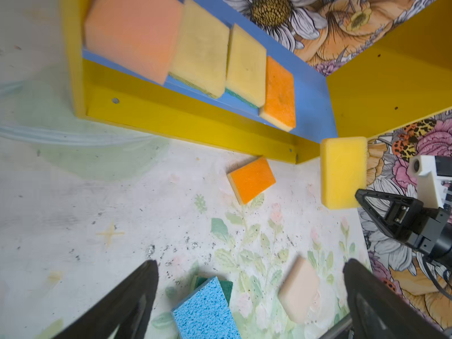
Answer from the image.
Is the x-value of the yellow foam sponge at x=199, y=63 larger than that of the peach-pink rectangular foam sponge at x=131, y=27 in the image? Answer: yes
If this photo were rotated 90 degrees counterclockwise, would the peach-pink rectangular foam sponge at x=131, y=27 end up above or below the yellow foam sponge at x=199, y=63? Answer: below
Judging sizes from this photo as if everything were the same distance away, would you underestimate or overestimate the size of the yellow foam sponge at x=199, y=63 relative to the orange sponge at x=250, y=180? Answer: overestimate
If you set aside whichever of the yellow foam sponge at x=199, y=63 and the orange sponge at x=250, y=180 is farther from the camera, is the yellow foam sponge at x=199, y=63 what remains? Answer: yes
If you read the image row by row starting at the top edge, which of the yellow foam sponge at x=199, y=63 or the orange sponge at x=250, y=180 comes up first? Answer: the yellow foam sponge
